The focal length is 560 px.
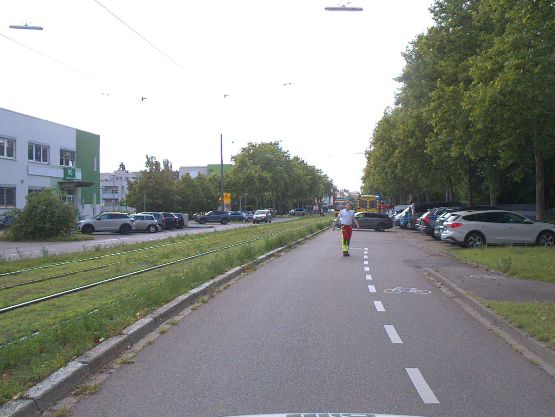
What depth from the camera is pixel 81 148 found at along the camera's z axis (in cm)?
5843

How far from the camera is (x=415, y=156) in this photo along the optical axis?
42.0 metres

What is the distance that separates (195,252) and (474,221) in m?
10.6

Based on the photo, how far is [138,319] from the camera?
7.27m

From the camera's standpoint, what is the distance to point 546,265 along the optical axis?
1250cm

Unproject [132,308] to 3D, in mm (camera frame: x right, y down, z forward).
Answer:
(-1814, 1187, 7119)

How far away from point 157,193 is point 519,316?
65.1m

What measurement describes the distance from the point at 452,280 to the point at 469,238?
1085 centimetres

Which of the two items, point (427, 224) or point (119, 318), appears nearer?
point (119, 318)

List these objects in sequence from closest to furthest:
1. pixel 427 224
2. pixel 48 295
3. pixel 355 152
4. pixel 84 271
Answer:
pixel 48 295, pixel 84 271, pixel 427 224, pixel 355 152

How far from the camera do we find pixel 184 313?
320 inches

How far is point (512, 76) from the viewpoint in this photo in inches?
752

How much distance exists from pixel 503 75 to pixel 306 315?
1474cm

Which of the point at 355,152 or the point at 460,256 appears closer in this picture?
the point at 460,256

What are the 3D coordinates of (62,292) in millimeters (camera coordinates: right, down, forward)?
(-4116, 1535, 10925)

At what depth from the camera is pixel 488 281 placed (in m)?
10.7

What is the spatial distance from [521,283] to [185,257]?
35.8 feet

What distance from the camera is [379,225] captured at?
43140mm

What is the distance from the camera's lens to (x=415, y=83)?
31232 millimetres

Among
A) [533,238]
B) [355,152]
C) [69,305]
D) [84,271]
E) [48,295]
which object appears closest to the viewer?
[69,305]

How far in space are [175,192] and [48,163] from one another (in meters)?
19.9

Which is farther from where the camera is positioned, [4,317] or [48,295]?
[48,295]

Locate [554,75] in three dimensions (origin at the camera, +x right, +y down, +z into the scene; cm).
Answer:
(919, -419, 1821)
